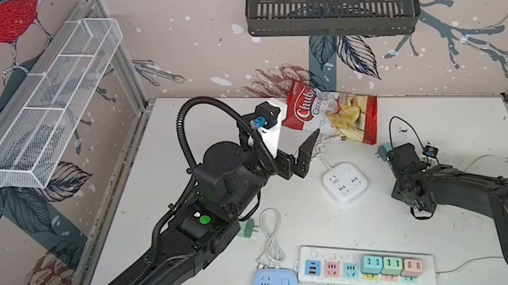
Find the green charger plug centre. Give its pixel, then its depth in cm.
(392, 266), 81.8 cm
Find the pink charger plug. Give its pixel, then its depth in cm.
(413, 267), 81.8 cm
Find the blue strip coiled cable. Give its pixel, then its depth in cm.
(274, 253), 90.3 cm
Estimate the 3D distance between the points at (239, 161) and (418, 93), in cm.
88.3
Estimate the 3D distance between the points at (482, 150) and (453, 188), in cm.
51.4
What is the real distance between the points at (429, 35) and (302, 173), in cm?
67.0
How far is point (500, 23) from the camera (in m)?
1.072
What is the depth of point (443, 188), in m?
0.683
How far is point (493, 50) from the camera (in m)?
1.150
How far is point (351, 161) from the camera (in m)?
1.068
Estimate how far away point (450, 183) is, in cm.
66.6
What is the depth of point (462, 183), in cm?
64.2
